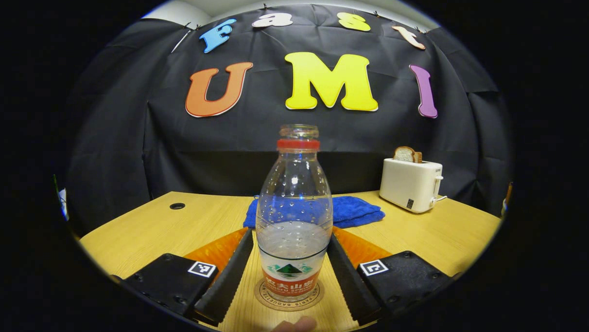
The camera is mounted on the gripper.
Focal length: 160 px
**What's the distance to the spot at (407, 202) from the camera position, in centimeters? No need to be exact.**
34 cm

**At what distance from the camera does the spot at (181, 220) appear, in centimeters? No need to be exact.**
28 cm

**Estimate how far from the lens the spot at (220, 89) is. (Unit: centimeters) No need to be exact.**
46 cm

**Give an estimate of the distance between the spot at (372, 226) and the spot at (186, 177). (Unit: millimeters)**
650 mm

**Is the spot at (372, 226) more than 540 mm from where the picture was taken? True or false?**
False

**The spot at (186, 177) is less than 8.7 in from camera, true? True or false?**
False

